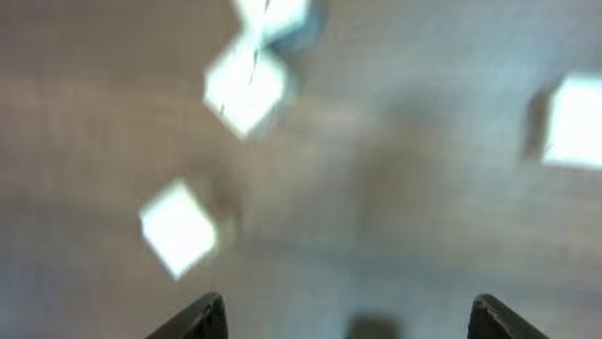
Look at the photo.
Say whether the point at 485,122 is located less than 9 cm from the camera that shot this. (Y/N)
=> N
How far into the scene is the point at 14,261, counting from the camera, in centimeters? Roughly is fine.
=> 28 cm
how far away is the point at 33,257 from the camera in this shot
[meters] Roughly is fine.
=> 0.27 m
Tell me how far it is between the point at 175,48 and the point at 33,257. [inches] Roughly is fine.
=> 6 in
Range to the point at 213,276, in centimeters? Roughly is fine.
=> 24 cm
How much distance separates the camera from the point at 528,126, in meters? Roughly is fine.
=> 0.20 m
